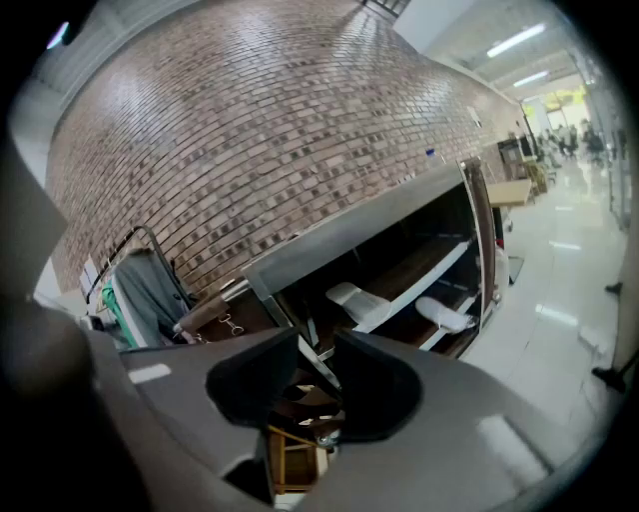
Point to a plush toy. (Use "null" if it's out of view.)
null
